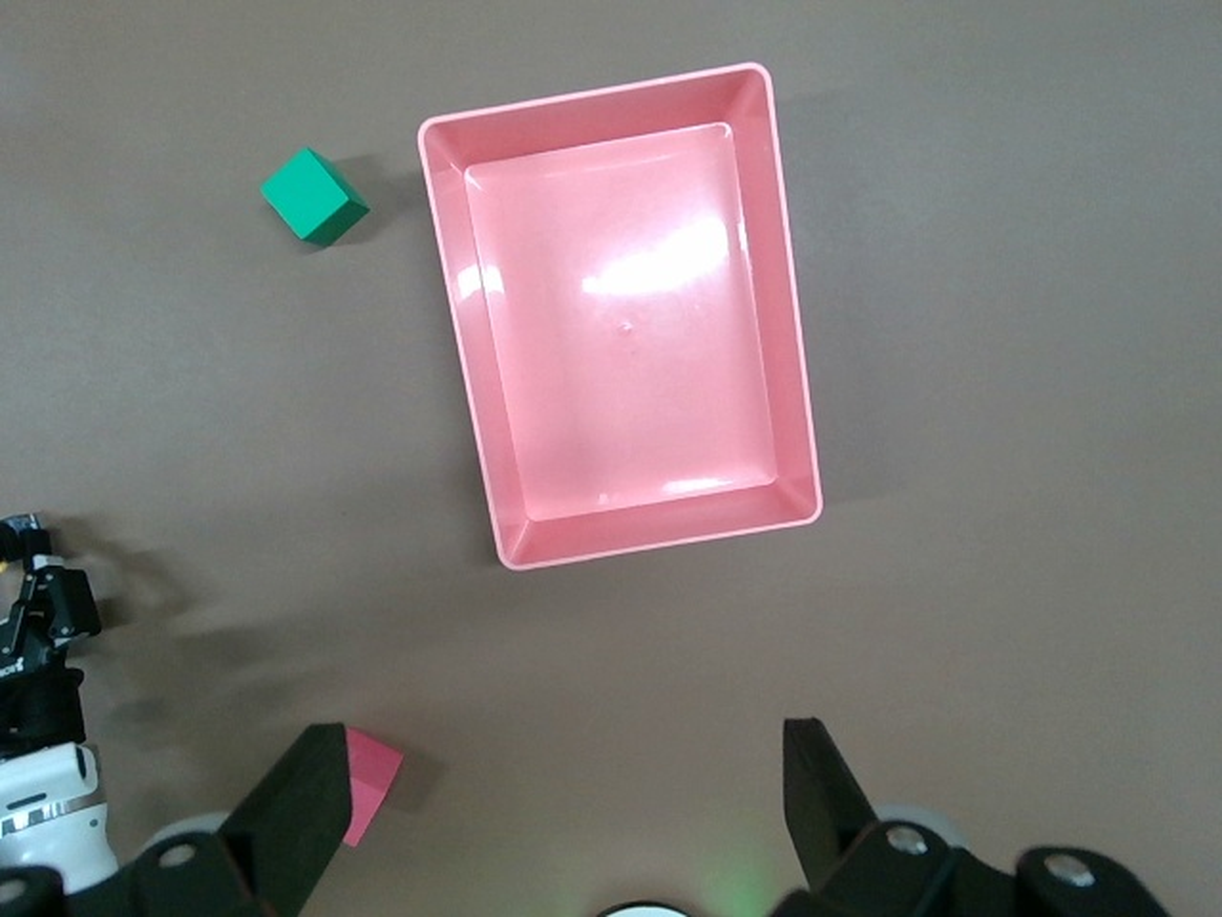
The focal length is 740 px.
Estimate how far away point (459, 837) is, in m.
0.69
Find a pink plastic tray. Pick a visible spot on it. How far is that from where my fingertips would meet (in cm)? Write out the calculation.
Where the fingertips would meet: at (566, 730), depth ~ 16.4 cm
Pink plastic tray: at (613, 224), depth ~ 59.5 cm
Ahead = object depth - fingertip depth = 59.5 - 16.4 = 43.1 cm
Right of the fingertips ~ 0.9 cm
Down from the fingertips ~ -25.1 cm
Distance = sqrt(ahead**2 + right**2 + down**2) = sqrt(43.1**2 + 0.9**2 + (-25.1)**2) = 49.9 cm
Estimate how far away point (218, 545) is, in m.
0.64
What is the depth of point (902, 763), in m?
0.68
